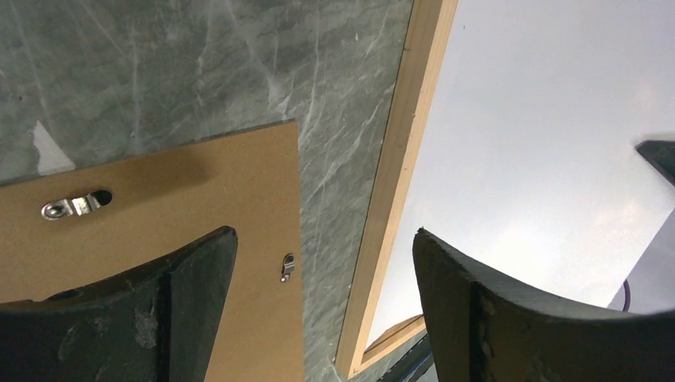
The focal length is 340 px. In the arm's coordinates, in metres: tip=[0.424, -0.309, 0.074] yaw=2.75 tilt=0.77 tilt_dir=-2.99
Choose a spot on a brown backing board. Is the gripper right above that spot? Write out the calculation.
Brown backing board: at (202, 186)
Going straight down, the gripper lands at: (258, 184)
Gap right in the picture ≈ -0.029 m
Gap up in the picture ≈ 0.008 m
Picture right, in the arm's axes = (cos(yaw), sin(yaw)) = (cos(2.75), sin(2.75)) = (-0.924, 0.382)
Picture up, in the arm's axes = (-sin(yaw), cos(yaw)) = (-0.382, -0.924)
Move = gap right * picture right + gap up * picture up = -0.029 * (-0.924, 0.382) + 0.008 * (-0.382, -0.924) = (0.024, -0.018) m
Goal = tip + move = (0.424, -0.309) + (0.024, -0.018) = (0.448, -0.327) m
Distance to move = sqrt(0.024^2 + (-0.018)^2) = 0.030 m
Lined up (within 0.02 m)? 0.030 >= 0.02, so no
